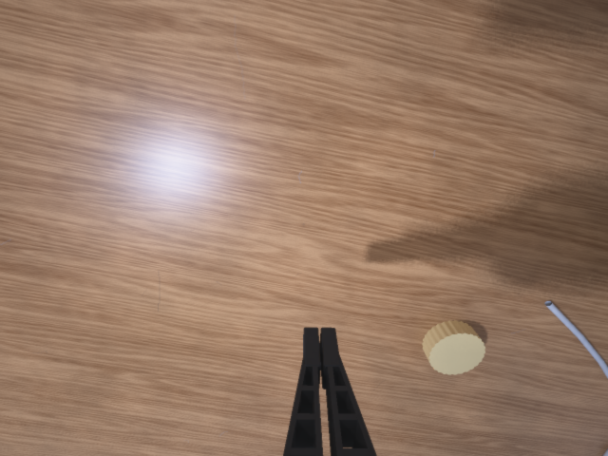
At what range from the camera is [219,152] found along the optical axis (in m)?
0.166

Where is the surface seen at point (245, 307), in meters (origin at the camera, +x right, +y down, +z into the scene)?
(-0.043, 0.059, 0.209)

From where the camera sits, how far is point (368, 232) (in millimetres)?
186

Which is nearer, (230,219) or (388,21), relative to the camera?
(388,21)

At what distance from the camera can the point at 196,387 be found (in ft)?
0.789

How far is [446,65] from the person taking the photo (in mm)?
149

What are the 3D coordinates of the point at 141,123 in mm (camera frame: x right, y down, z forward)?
(-93, -60, 160)

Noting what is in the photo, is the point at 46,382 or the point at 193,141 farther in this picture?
the point at 46,382

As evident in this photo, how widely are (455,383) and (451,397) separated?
1.7cm

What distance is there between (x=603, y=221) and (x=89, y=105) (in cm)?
32.3

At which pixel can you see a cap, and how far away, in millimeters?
(453,348), 206 millimeters

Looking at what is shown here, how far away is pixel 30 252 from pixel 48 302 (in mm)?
42

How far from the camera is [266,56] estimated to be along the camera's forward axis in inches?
5.82

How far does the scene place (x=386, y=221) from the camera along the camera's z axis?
0.600ft

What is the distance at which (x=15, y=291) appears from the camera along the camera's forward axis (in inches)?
8.01

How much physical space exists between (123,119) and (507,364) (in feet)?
1.078

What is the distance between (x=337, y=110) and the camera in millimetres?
158
